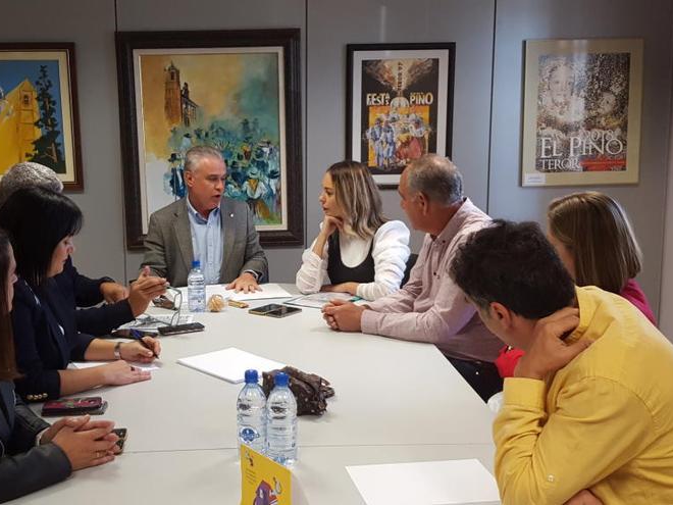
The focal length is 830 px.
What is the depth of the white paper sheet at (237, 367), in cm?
278.5
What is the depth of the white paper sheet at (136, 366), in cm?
277.9
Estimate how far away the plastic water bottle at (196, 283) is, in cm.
371.9
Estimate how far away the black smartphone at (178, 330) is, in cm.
325.8
